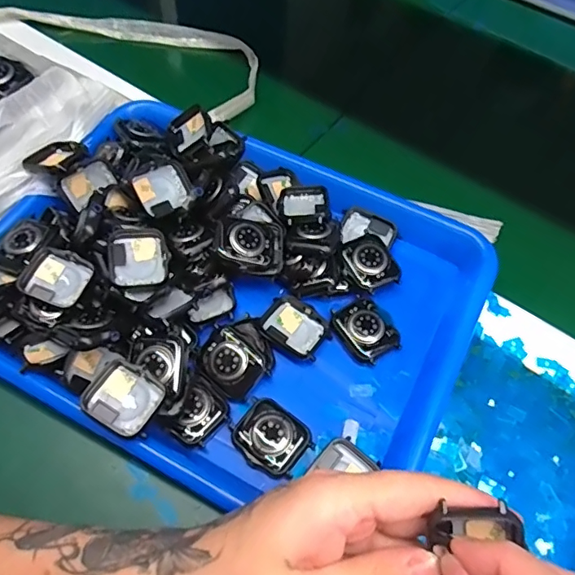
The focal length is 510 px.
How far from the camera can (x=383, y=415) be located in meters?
0.332

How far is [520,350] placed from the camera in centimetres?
36.1

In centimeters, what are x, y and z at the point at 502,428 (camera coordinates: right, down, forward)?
(14.0, 9.2, 33.3)

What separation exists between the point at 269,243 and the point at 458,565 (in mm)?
232

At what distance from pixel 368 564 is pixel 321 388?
146mm

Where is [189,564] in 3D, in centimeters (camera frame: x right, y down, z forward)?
(-4.0, 11.2, 20.7)

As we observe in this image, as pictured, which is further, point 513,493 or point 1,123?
point 1,123

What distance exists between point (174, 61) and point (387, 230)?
2.859 feet

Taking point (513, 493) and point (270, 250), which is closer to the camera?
point (513, 493)

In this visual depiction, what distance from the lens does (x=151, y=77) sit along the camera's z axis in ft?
3.590

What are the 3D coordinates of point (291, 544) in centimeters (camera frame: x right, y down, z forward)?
(0.2, 9.9, 19.7)

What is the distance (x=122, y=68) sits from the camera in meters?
1.040

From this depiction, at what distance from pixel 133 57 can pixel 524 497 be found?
1035 millimetres

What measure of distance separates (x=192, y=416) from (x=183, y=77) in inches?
38.82

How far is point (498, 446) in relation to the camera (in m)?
0.327

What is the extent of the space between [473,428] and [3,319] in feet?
1.051

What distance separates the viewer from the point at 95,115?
0.419m

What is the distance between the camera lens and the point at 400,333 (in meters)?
0.360

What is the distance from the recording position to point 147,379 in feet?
1.022

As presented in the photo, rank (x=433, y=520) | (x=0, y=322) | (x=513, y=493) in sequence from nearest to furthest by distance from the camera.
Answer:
1. (x=433, y=520)
2. (x=513, y=493)
3. (x=0, y=322)

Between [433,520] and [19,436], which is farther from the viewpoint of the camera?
[19,436]

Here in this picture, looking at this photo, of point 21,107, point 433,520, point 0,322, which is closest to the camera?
point 433,520

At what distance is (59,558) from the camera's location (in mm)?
224
